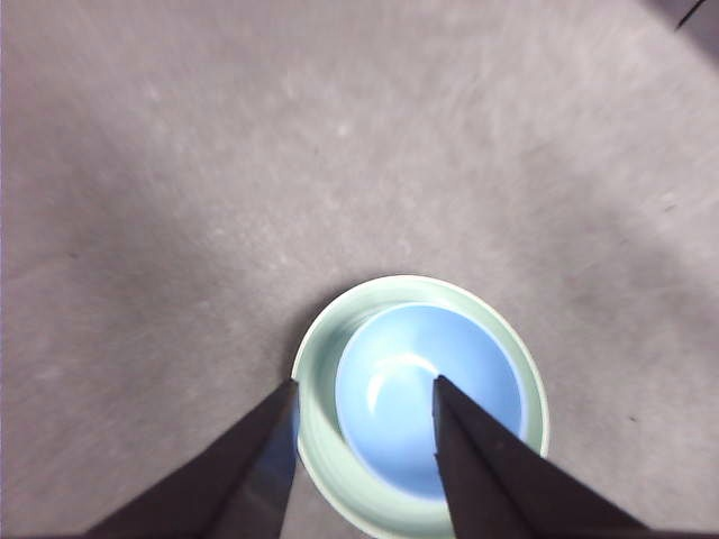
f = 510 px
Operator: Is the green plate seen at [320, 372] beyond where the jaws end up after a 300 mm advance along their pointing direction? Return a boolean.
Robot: false
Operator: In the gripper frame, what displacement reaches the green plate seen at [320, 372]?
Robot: Measured from the fingertips in gripper coordinates, the green plate seen at [320, 372] lies 37 mm left, 138 mm down and 232 mm forward.
